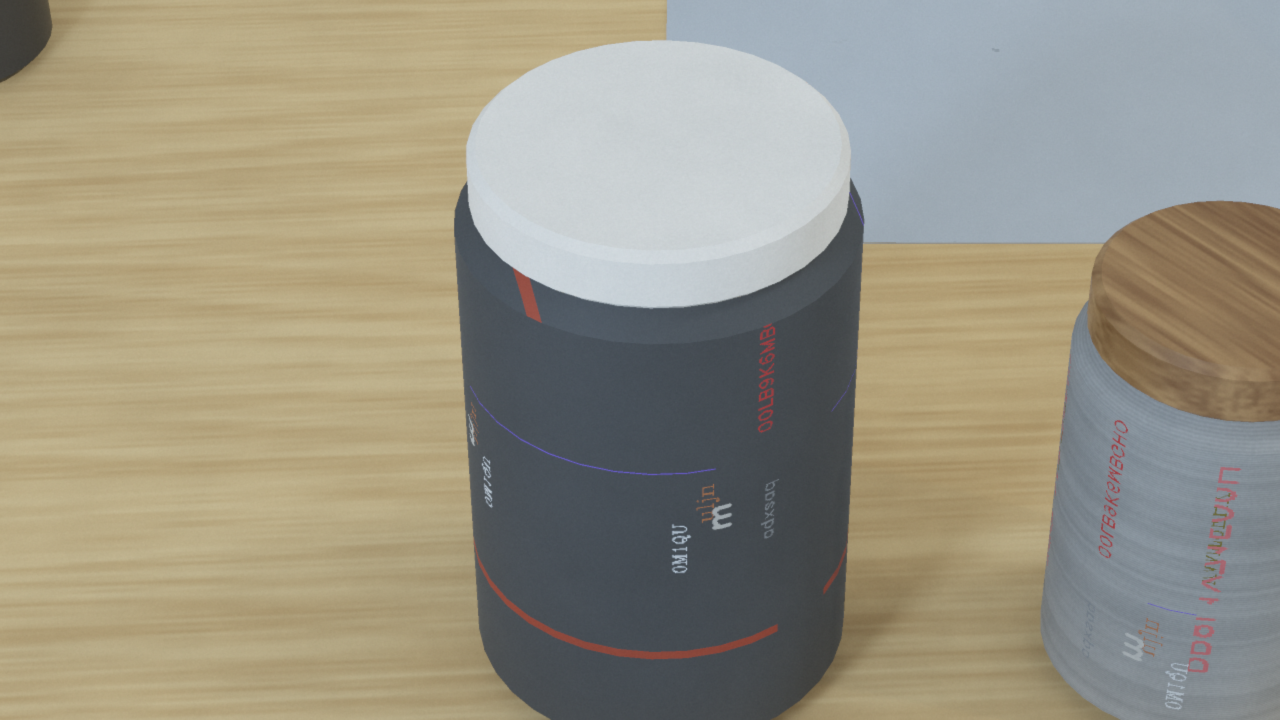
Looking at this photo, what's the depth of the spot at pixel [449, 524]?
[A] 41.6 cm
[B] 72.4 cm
B
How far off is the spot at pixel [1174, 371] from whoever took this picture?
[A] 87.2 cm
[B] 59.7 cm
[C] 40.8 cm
B
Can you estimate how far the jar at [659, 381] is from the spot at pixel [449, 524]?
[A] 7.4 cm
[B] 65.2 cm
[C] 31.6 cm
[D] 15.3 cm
D
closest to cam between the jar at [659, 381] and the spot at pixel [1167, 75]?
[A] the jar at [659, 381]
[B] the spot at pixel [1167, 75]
A
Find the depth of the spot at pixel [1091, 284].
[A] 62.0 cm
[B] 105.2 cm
A
